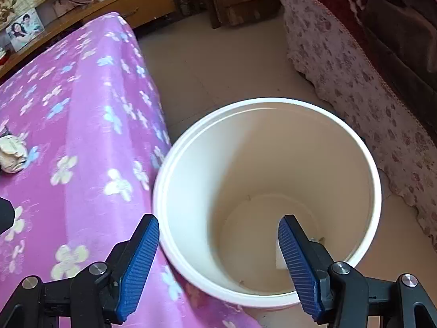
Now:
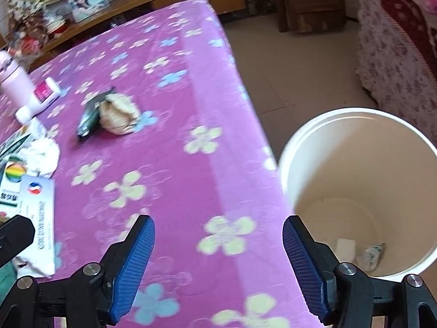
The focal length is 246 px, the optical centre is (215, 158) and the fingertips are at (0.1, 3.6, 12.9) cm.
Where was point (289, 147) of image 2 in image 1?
[170, 156]
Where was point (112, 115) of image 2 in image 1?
[2, 157]
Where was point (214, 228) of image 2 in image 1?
[61, 256]
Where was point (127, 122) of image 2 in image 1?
[14, 161]
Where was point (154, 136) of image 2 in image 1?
[34, 171]
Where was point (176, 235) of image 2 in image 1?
[38, 264]
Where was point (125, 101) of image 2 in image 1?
[12, 142]
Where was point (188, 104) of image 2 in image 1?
[61, 134]
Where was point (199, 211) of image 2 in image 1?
[53, 241]
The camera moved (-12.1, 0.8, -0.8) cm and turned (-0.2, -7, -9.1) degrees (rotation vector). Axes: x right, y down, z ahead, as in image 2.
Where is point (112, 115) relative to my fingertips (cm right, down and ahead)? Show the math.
In image 1: (2, 157)
Lens distortion: too large to triangulate
Estimated depth: about 26.8 cm
Right of the camera: about -12.1 cm
Down from the camera: about -5.1 cm
Offset = (right, down, depth) - fingertips = (-12.1, -5.1, 26.8) - (0.1, 3.6, 12.9) = (-12.2, -8.7, 13.9) cm
Would the fingertips close on that exact spot? no
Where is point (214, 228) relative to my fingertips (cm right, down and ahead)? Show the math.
In image 1: (61, 256)
Lens distortion: too large to triangulate
Estimated depth: about 19.2 cm
Right of the camera = (x - centre x) * depth / focal length = (214 - 215) * 19.2 / 246 = -0.1 cm
Down from the camera = (y - centre y) * depth / focal length = (228 - 158) * 19.2 / 246 = 5.5 cm
Offset = (right, down, depth) - fingertips = (-0.1, 5.5, 19.2) - (0.1, 3.6, 12.9) = (-0.2, 1.9, 6.3) cm
Would the fingertips close on that exact spot? no
